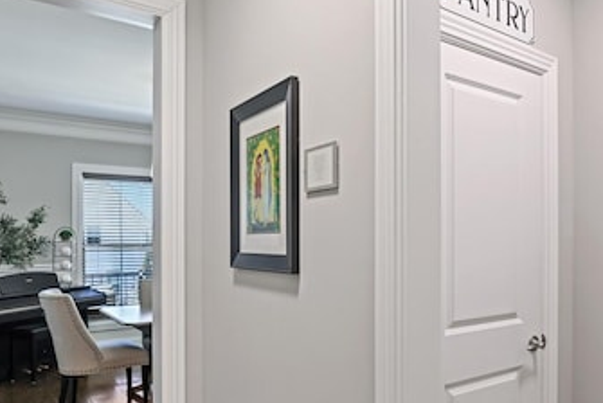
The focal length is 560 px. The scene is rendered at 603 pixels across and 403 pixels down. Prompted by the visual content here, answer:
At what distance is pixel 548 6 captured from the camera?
7.33 ft

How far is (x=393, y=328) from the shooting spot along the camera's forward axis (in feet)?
4.22

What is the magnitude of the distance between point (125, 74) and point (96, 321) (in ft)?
11.0

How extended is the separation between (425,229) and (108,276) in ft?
20.0

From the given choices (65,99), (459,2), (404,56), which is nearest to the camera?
(404,56)

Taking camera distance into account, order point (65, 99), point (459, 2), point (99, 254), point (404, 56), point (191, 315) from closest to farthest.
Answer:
1. point (404, 56)
2. point (459, 2)
3. point (191, 315)
4. point (65, 99)
5. point (99, 254)

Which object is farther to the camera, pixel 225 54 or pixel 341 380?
pixel 225 54

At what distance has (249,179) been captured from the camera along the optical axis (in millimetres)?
2051

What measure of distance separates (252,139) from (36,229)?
4984mm

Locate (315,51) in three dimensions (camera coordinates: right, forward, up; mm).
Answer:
(52, 1660, 425)

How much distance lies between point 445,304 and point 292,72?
0.91 metres

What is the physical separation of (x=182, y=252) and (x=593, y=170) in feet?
5.66

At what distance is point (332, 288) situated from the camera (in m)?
1.52

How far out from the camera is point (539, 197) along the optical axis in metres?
2.14

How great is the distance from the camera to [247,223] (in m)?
2.04

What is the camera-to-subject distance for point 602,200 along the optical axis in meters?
2.12

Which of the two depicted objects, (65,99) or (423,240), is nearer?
(423,240)

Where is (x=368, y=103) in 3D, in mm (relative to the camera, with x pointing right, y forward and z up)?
(172, 1410, 241)

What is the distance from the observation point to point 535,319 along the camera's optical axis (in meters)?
2.10

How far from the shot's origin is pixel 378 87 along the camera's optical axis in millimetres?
1358

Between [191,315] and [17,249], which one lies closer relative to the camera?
[191,315]

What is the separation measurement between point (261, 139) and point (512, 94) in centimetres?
96

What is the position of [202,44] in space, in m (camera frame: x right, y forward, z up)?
(-0.39, 2.52, 0.65)
